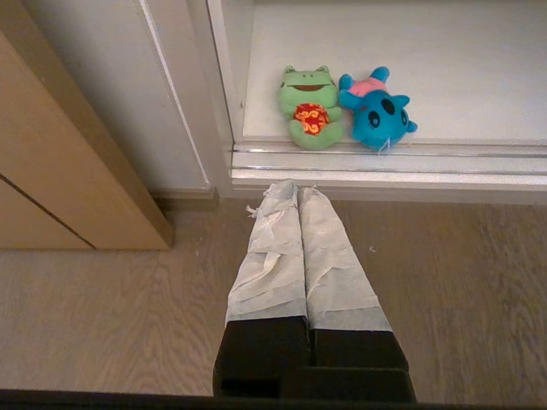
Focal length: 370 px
Say someone nudges the pink torso at x=368, y=84 straight away from the middle of the picture. Would it slide left or right?
right
The pink torso at x=368, y=84 would linger in the frame longest under a pan in which direction, left or right?
right
